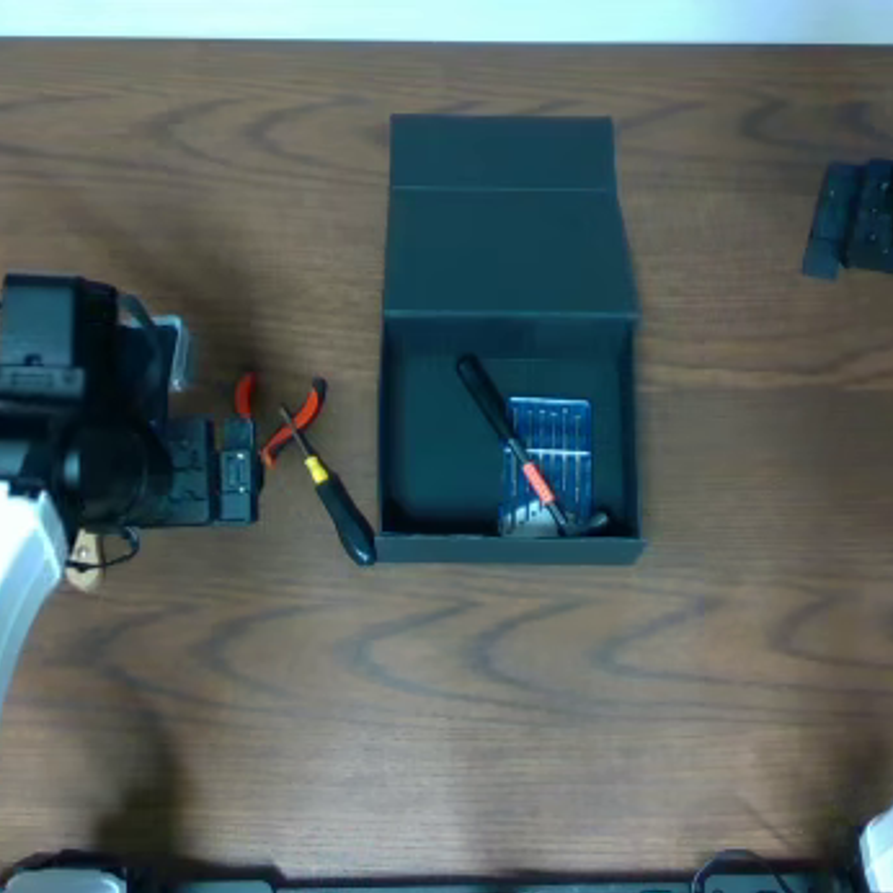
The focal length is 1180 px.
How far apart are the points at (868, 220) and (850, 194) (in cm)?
3.1
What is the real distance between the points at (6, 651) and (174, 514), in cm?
21.2
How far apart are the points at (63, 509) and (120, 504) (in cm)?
11.5
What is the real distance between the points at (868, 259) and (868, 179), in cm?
4.8
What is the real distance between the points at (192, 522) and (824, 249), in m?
0.414
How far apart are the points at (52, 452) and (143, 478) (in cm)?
14.5
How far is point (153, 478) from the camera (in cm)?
68.5
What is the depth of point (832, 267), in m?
0.709
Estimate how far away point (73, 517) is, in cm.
56.1
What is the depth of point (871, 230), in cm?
68.1
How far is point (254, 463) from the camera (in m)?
0.725
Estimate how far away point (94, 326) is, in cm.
62.0
